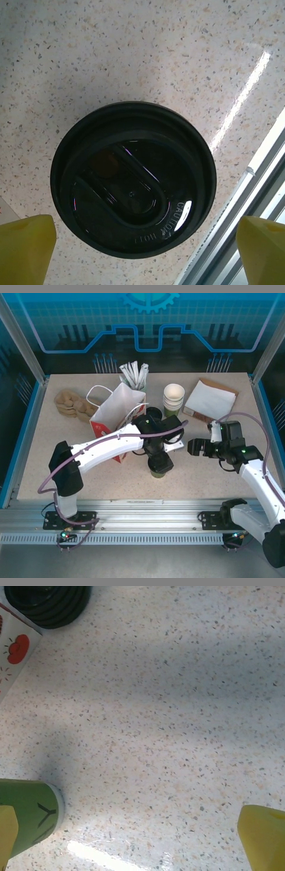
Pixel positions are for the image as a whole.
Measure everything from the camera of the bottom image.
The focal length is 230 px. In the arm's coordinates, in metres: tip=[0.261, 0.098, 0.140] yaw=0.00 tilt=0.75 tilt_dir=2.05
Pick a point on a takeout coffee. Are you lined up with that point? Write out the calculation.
Takeout coffee: pixel (33, 814)
Where the gripper would land, going straight down: (183, 793)
Gap right in the image: about -0.126 m
Gap up in the image: about -0.018 m
Image right, in the arm's axes = (cos(yaw), sin(yaw)) = (cos(0.00), sin(0.00)) = (1.000, 0.000)
Image up, in the arm's axes = (-sin(yaw), cos(yaw)) = (0.000, 1.000)
Move = gap right * image right + gap up * image up = -0.126 * (1.000, 0.000) + (-0.018) * (0.000, 1.000) = (-0.126, -0.018) m
Goal = tip + move = (0.261, 0.098) + (-0.126, -0.018) = (0.135, 0.080) m
Distance to move = sqrt((-0.126)^2 + (-0.018)^2) = 0.127 m
Lined up (within 0.02 m)? 0.127 >= 0.02, so no
